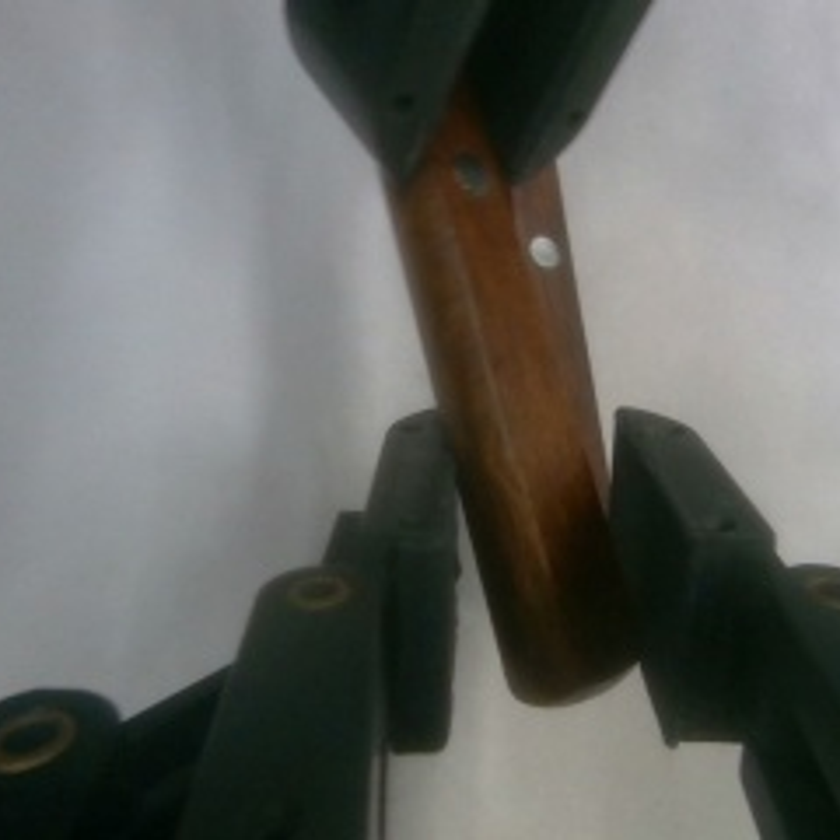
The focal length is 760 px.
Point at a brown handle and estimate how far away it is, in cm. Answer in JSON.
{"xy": [481, 229], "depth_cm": 9.3}
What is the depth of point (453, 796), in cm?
11.9
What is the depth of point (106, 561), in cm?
10.7
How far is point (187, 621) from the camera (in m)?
0.110
